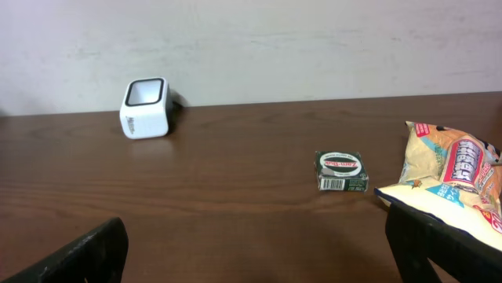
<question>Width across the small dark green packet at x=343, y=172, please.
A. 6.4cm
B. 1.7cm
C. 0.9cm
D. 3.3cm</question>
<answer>A</answer>
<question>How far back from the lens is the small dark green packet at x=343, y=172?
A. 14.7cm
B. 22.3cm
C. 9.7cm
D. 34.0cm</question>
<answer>D</answer>
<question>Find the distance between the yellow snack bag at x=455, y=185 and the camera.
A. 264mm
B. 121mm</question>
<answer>A</answer>
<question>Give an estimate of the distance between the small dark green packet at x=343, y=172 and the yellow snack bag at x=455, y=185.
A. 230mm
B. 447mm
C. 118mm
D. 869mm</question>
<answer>C</answer>
